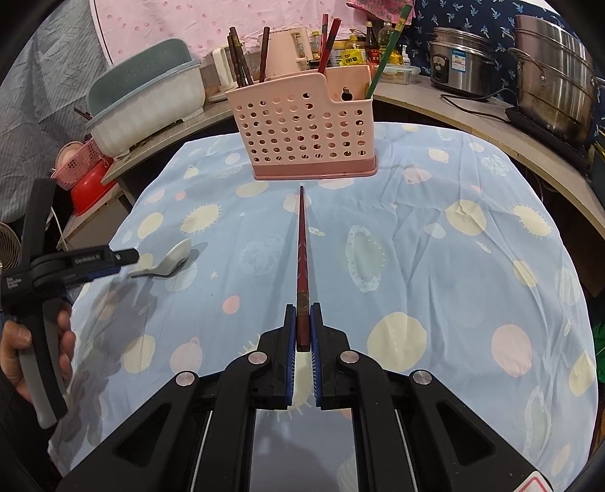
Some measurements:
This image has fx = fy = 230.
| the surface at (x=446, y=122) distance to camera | 0.39 metres. |
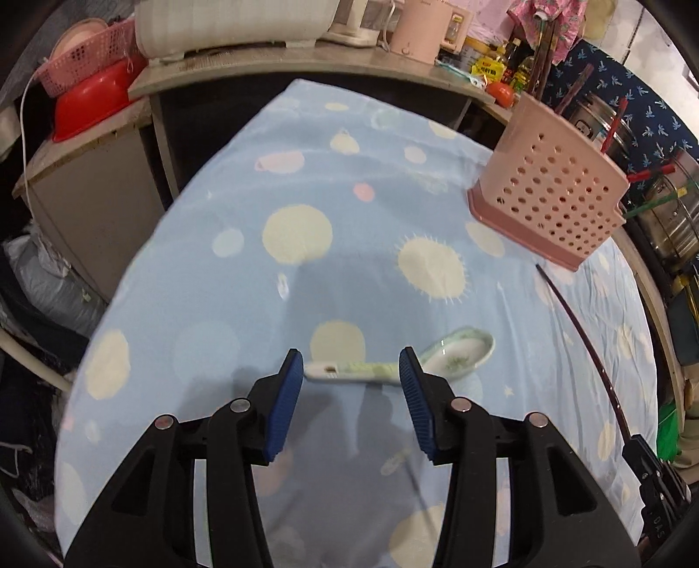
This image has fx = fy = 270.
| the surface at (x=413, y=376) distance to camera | 0.10 metres. |
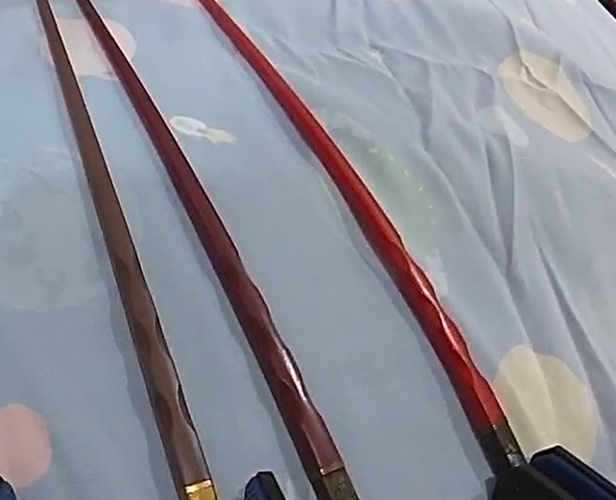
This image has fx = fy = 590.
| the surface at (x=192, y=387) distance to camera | 0.13 metres. |
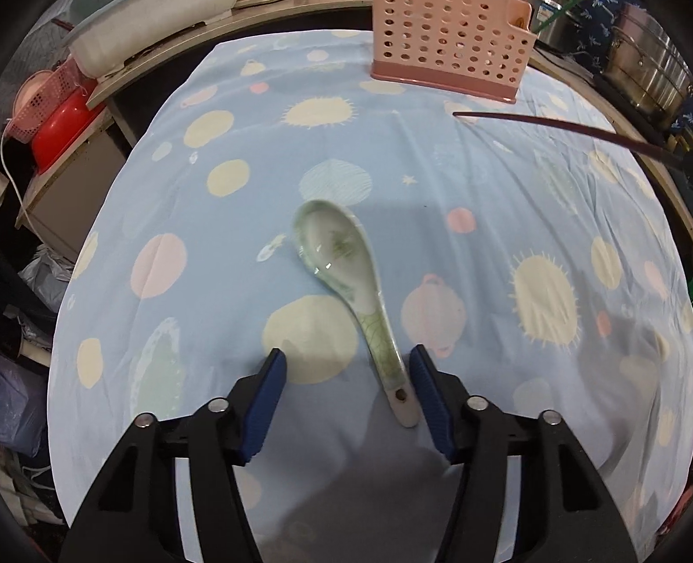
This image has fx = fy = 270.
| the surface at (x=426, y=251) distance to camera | 0.15 metres. |
